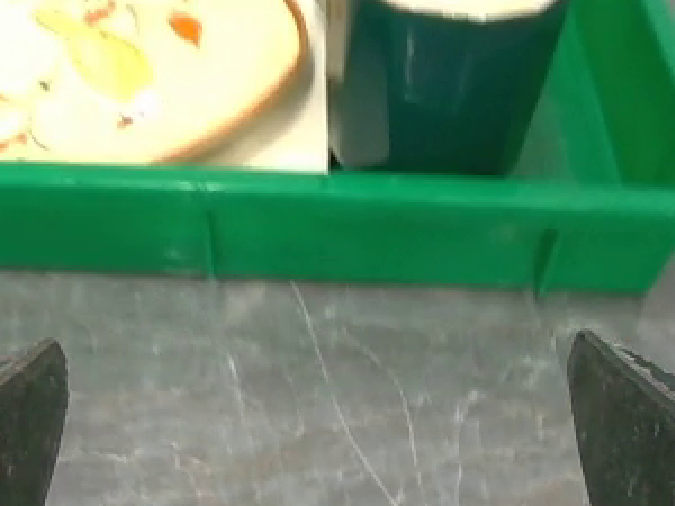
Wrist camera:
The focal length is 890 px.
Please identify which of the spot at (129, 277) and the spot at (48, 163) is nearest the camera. The spot at (48, 163)
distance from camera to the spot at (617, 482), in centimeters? 13 cm
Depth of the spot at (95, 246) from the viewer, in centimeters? 33 cm
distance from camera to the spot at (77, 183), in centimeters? 29 cm
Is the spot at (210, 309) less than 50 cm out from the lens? Yes
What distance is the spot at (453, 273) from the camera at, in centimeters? 34 cm
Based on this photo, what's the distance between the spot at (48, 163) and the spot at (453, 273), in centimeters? 15 cm
